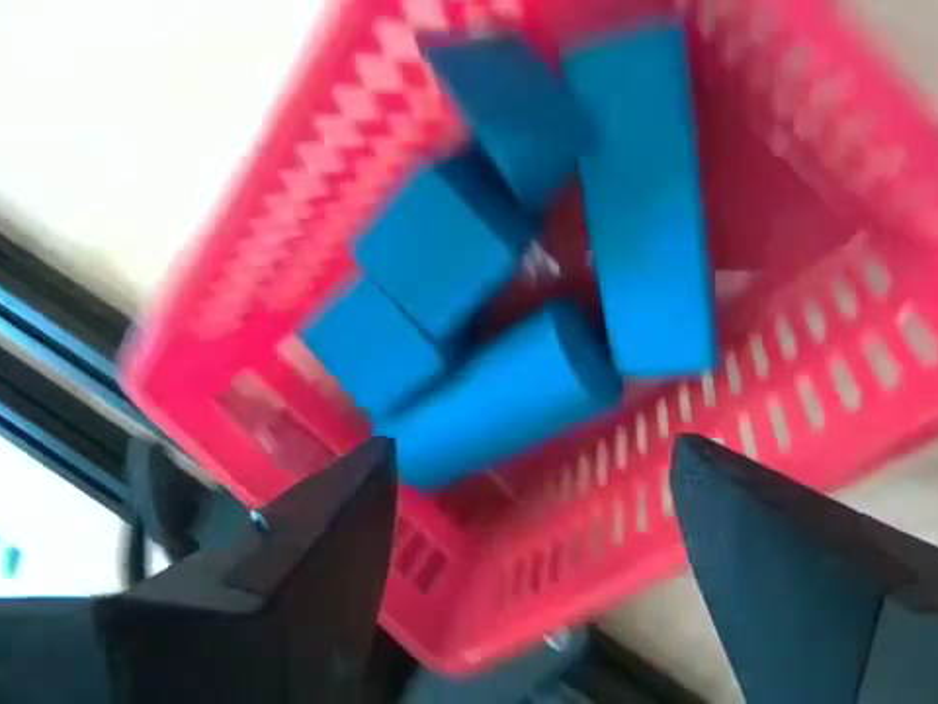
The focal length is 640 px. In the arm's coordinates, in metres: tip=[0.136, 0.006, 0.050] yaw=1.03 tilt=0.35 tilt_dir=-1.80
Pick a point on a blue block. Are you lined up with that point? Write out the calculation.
Blue block: at (534, 384)
Going straight down, the gripper lands at: (584, 377)
Gap right in the picture ≈ -0.011 m
Gap up in the picture ≈ -0.003 m
Picture right, in the arm's axes = (cos(yaw), sin(yaw)) = (cos(1.03), sin(1.03)) = (0.515, 0.857)
Picture up, in the arm's axes = (-sin(yaw), cos(yaw)) = (-0.857, 0.515)
Move = gap right * picture right + gap up * picture up = -0.011 * (0.515, 0.857) + (-0.003) * (-0.857, 0.515) = (-0.003, -0.011) m
New position = tip + move = (0.136, 0.006) + (-0.003, -0.011) = (0.133, -0.005) m
Distance to move = sqrt((-0.003)^2 + (-0.011)^2) = 0.011 m
Lined up (within 0.02 m)? 0.011 < 0.02, so yes
